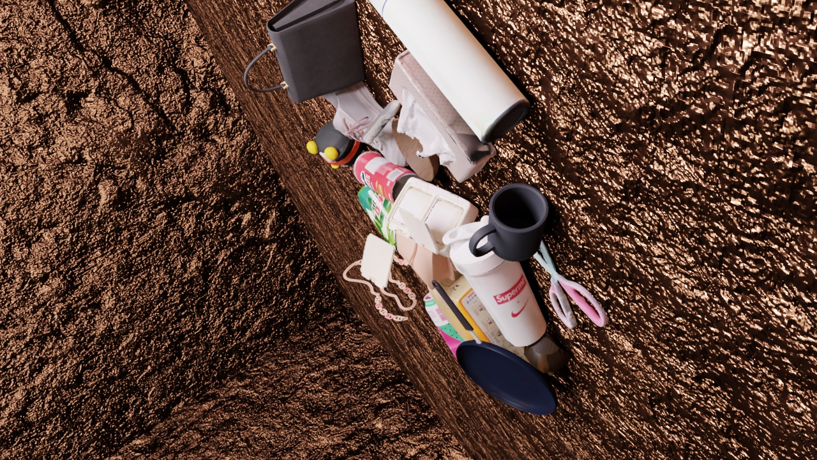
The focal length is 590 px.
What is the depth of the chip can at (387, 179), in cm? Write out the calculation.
Edges: (356, 159), (401, 188)
Physical size parallel to the image plane ≈ 10.2 cm
Size in pixels = √((401 − 356)² + (188 − 159)²) = 54 px
Depth = focal length × physical size / size in pixels = 590 × 10.2 / 54 = 111.4 cm
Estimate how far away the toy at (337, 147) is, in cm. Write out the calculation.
Edges: (316, 133), (354, 160)
Physical size parallel to the image plane ≈ 10.3 cm
Size in pixels = √((354 − 316)² + (160 − 133)²) = 47 px
Depth = focal length × physical size / size in pixels = 590 × 10.3 / 47 = 129.3 cm
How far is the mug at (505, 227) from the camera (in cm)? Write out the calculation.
Edges: (470, 238), (542, 238)
Physical size parallel to the image plane ≈ 9.1 cm
Size in pixels = 542 − 470 = 72 px
Depth = focal length × physical size / size in pixels = 590 × 9.1 / 72 = 74.6 cm
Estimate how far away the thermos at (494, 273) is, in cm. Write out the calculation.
Edges: (460, 225), (538, 340)
Physical size parallel to the image plane ≈ 21.4 cm
Size in pixels = √((538 − 460)² + (340 − 225)²) = 139 px
Depth = focal length × physical size / size in pixels = 590 × 21.4 / 139 = 90.8 cm
